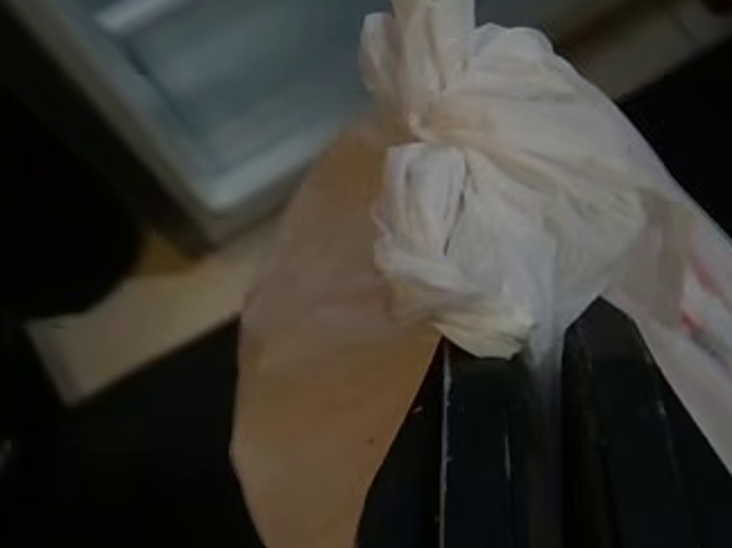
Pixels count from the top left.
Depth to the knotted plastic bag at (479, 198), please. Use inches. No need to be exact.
4 inches
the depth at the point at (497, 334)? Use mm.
86 millimetres
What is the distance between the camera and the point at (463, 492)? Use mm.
72 millimetres
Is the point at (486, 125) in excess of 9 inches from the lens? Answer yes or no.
no
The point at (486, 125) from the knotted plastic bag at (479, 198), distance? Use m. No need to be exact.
0.01 metres
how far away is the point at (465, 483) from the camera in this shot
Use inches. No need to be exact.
3 inches
